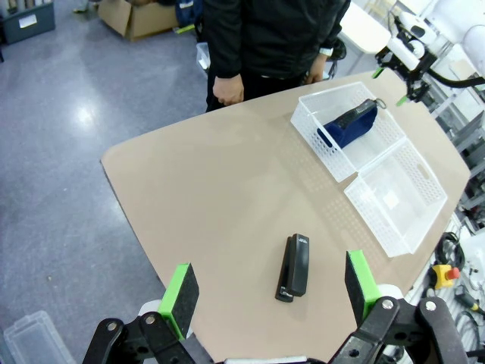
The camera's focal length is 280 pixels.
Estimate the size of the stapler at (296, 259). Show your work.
Actual span ≈ 12.1 cm
Edges: (288, 302), (302, 235)
Apparent span = √((302 - 288)² + (302 - 235)²) = 68 px
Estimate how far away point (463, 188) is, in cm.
81.9
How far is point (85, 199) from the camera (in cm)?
125.3
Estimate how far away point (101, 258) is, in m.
1.152
